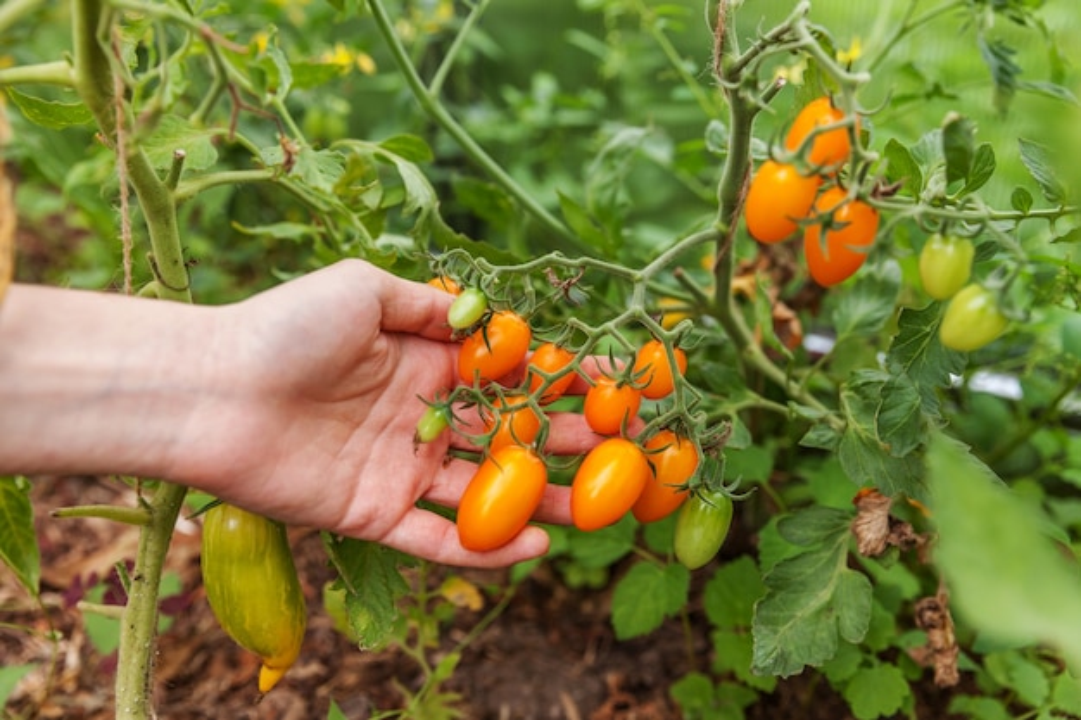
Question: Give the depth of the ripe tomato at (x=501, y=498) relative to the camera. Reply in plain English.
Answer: About 51.1 cm.

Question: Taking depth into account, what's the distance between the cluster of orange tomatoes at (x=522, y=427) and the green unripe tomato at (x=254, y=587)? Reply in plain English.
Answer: That's roughly 12.8 cm.

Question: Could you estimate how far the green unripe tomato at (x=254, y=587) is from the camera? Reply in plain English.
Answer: That's 53.6 cm.

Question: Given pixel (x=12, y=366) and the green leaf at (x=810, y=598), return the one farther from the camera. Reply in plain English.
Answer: Farther: the green leaf at (x=810, y=598)

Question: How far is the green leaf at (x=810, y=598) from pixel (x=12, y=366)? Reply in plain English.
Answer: My estimate is 32.6 cm.

